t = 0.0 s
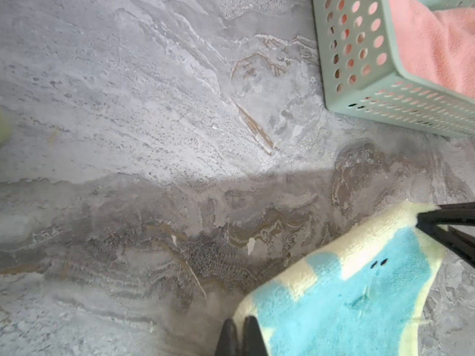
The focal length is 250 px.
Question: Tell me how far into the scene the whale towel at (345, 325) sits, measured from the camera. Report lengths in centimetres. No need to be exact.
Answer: 22 centimeters

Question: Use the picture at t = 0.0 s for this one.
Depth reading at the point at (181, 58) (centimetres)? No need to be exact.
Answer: 20 centimeters

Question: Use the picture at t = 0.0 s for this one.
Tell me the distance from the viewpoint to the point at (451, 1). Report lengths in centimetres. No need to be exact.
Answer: 43 centimeters

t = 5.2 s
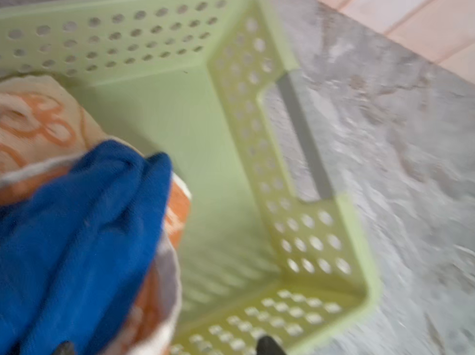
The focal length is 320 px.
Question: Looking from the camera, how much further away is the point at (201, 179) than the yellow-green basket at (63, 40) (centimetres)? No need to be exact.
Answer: 8 centimeters

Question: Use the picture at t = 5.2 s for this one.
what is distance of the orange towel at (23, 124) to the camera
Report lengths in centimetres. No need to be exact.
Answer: 16 centimeters

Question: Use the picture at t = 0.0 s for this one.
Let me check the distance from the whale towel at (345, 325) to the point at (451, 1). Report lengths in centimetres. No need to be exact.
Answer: 53 centimeters

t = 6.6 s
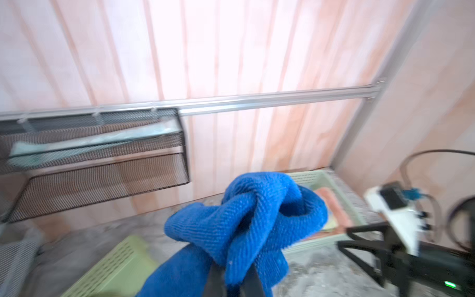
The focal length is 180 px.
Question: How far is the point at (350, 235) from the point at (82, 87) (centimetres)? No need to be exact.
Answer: 62 centimeters

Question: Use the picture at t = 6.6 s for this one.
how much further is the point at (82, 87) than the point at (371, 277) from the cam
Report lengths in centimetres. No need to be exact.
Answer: 6 centimeters

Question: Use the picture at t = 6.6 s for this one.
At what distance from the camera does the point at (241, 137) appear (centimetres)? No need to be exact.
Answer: 60 centimeters

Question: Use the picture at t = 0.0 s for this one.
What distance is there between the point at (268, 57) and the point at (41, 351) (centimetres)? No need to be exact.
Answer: 27 centimeters

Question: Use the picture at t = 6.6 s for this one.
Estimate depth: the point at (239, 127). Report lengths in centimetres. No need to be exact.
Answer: 57 centimeters

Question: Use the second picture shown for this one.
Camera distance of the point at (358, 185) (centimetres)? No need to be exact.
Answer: 34 centimeters

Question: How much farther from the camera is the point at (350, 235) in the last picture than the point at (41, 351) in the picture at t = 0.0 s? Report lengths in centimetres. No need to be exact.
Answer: 23 centimeters

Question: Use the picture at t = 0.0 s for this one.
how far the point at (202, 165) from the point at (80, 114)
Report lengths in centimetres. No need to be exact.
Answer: 8 centimeters

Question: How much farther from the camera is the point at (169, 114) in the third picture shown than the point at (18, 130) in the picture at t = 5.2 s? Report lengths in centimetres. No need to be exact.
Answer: 23 centimeters

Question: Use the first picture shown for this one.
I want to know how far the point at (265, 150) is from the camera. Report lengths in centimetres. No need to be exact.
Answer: 22 centimeters

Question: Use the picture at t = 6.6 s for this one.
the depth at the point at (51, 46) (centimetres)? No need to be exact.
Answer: 30 centimeters

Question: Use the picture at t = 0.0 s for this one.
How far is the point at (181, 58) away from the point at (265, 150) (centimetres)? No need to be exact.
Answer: 10 centimeters

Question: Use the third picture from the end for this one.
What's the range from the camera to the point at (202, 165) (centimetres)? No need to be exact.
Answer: 19 centimeters

